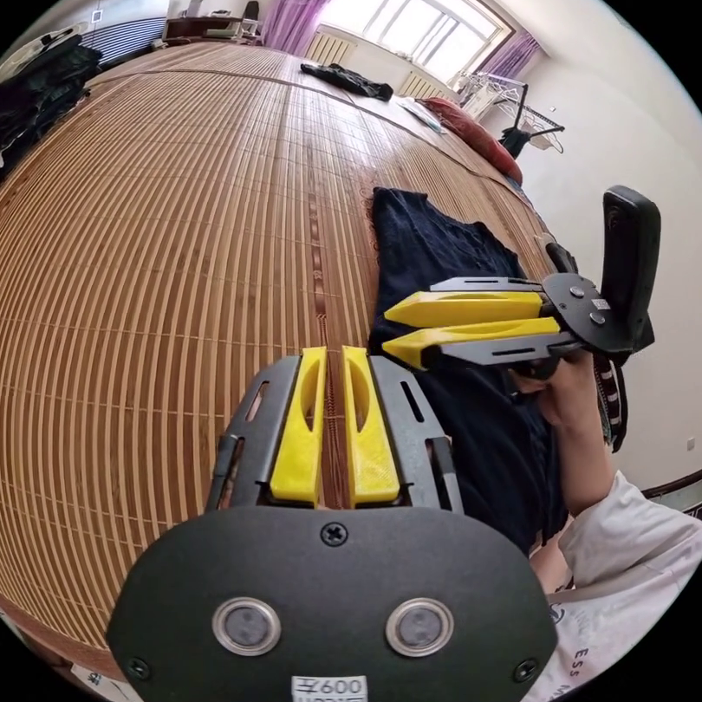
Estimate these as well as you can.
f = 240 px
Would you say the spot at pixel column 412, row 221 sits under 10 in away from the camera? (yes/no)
no
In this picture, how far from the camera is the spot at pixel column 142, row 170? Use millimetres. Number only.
215
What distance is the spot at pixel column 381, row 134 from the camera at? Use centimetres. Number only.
58.5
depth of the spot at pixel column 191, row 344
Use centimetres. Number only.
20.1
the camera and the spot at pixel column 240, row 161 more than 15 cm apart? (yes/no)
yes
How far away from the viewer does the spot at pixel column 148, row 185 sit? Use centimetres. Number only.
21.6
